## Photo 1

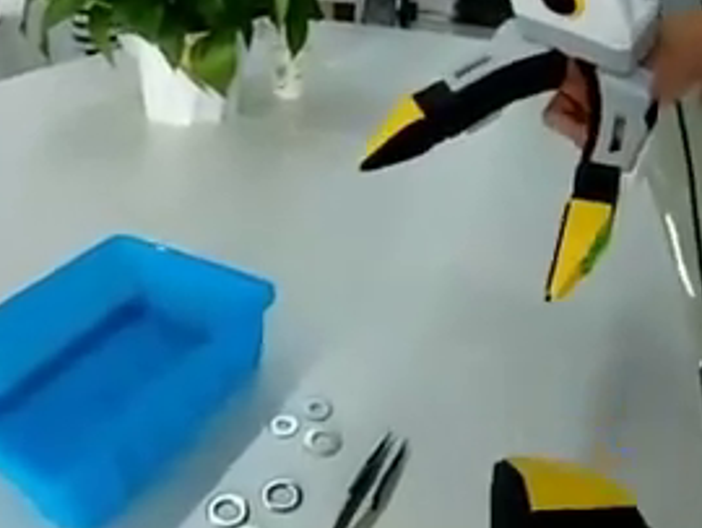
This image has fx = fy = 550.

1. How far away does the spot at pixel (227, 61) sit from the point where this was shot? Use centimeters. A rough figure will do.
59 cm
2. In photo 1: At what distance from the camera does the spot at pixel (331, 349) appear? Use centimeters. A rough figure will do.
34 cm
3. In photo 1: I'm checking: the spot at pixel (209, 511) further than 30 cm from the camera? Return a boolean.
false
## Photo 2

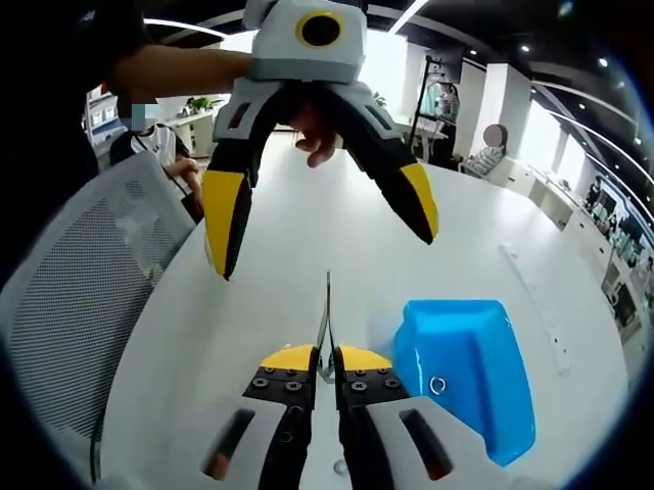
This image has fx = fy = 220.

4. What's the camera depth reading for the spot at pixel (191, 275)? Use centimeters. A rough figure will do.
23 cm
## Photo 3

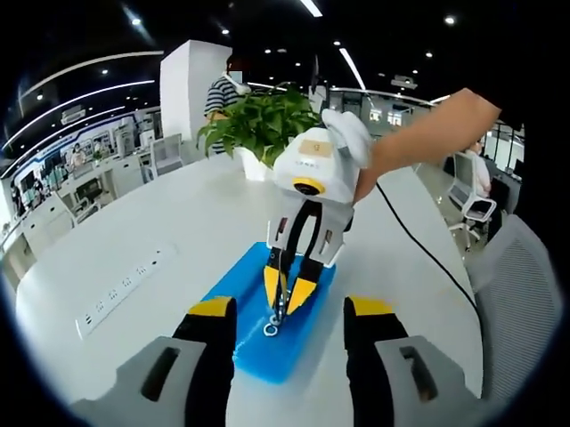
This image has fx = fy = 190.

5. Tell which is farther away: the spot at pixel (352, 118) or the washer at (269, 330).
the washer at (269, 330)
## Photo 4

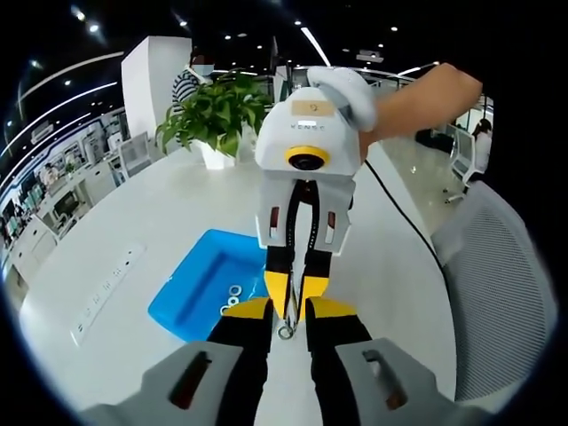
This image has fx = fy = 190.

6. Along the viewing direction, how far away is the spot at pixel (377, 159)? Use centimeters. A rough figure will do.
66 cm
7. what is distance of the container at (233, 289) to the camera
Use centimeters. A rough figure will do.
25 cm
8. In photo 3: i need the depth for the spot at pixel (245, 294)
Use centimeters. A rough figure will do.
25 cm
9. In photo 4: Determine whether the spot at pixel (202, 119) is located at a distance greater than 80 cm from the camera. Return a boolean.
false
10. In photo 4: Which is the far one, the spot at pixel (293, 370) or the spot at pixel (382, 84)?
the spot at pixel (382, 84)
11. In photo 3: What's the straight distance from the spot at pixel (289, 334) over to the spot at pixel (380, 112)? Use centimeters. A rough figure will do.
637 cm
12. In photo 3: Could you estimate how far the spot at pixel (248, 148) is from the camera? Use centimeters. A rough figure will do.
48 cm
